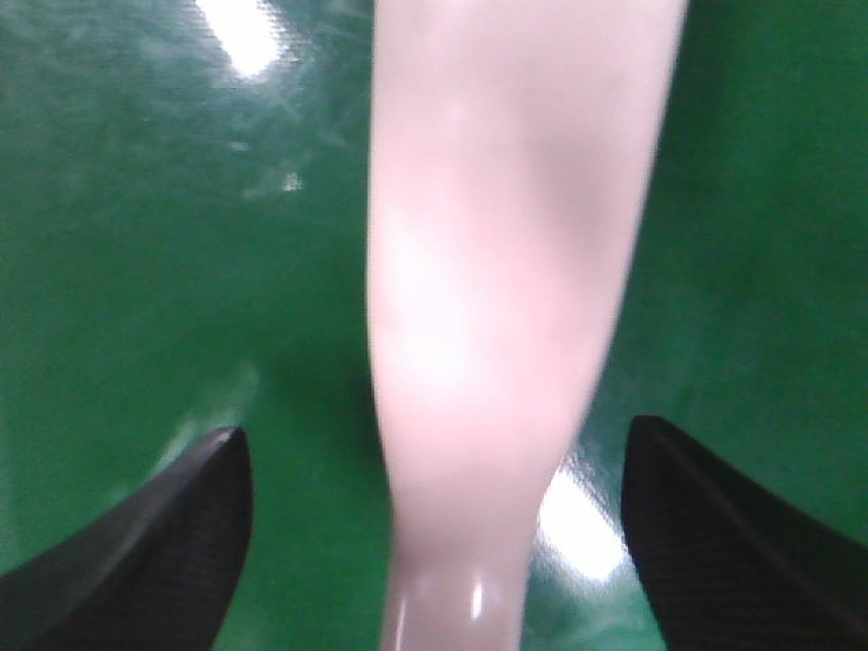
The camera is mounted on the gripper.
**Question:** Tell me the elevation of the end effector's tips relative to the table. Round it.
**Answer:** 5 centimeters.

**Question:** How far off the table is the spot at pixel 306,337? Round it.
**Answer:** 0 centimeters.

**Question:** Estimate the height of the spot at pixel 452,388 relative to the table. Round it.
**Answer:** 6 centimeters.

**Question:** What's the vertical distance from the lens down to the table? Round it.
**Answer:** 15 centimeters.

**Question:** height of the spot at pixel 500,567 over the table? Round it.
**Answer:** 6 centimeters.

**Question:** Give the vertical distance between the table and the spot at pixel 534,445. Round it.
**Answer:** 6 centimeters.

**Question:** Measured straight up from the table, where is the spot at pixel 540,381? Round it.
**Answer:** 6 centimeters.

